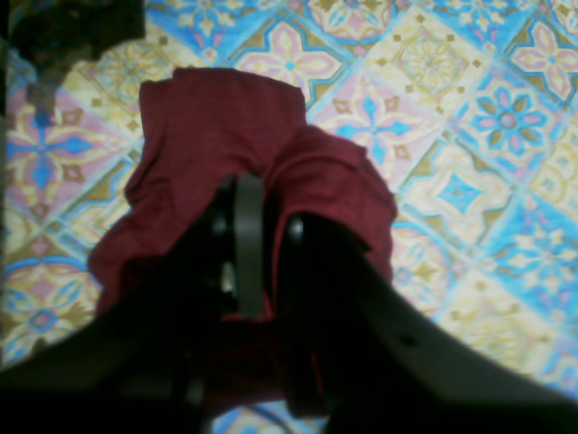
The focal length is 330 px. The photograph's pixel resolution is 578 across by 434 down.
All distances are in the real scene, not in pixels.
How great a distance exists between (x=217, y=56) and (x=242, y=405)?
0.26 m

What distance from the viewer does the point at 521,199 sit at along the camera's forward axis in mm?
293

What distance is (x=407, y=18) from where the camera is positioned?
11.91 inches

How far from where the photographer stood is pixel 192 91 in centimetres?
22.5

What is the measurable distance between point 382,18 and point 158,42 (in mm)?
194

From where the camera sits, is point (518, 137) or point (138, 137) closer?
point (138, 137)

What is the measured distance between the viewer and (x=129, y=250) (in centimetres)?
20.7

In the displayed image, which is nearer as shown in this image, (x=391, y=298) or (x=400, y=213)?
(x=391, y=298)

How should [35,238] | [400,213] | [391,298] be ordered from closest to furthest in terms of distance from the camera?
[391,298]
[35,238]
[400,213]

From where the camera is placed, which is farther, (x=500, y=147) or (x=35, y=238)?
(x=500, y=147)

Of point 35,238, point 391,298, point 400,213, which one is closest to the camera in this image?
point 391,298

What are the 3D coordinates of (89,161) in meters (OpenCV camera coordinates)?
(-0.146, -0.041, 0.230)

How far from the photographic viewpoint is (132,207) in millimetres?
218

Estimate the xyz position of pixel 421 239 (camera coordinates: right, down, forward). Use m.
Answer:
(0.103, 0.018, 0.270)

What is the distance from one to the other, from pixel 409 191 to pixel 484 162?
0.08 meters

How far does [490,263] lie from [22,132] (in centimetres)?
37.3

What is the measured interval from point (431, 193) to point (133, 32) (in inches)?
10.68

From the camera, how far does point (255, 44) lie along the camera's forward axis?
0.27m

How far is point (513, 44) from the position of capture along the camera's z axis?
12.60 inches

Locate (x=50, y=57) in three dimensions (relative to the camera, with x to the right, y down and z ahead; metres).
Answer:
(-0.182, -0.122, 0.236)

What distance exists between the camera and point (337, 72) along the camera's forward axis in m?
0.28

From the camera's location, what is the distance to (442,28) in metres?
0.31

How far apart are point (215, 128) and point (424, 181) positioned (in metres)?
0.17
